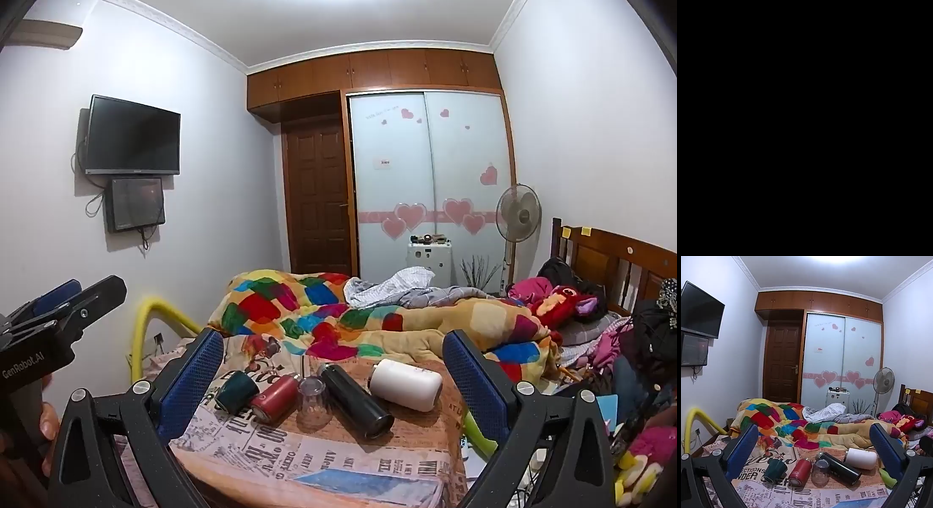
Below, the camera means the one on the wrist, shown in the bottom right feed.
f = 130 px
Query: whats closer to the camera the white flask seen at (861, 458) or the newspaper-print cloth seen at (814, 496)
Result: That's the newspaper-print cloth.
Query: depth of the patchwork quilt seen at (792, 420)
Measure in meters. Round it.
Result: That's 1.16 meters.
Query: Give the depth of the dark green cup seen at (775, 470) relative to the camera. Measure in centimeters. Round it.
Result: Around 40 centimeters.
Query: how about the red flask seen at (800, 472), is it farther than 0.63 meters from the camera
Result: no
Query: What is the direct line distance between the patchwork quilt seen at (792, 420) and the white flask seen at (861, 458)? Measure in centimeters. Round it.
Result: approx 79 centimeters
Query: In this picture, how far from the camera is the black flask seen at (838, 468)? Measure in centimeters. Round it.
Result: I'd estimate 42 centimeters.
